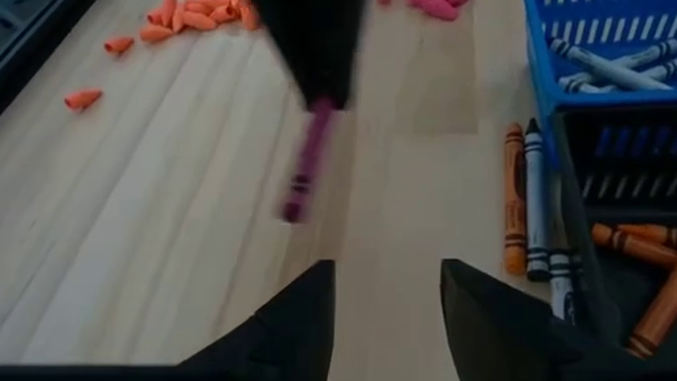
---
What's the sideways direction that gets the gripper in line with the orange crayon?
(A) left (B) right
(B)
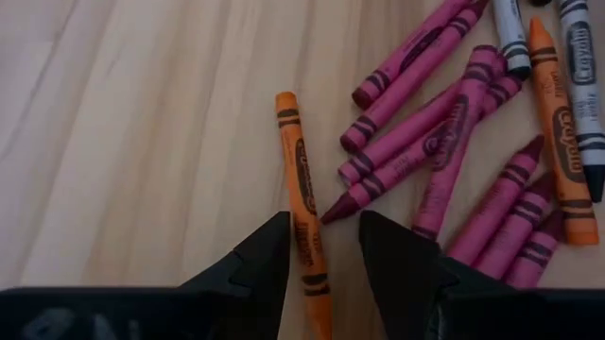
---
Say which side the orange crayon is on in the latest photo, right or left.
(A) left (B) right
(B)
